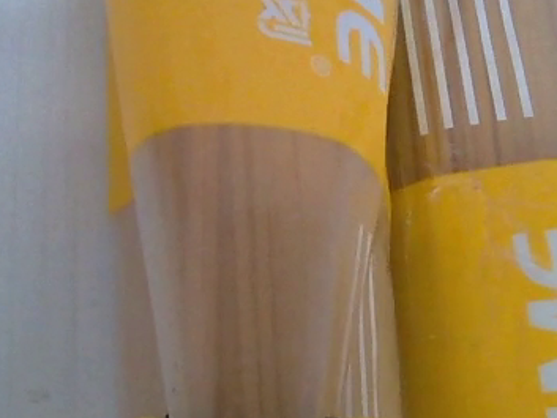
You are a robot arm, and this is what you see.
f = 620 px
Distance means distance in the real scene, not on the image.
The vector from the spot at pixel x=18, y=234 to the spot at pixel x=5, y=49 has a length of 4.1 centimeters.
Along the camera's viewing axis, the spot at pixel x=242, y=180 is 9.2 centimeters out.
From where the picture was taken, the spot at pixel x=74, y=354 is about 12.1 centimeters away.
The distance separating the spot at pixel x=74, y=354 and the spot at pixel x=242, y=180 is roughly 5.7 centimeters.
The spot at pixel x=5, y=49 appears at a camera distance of 13.2 centimeters.
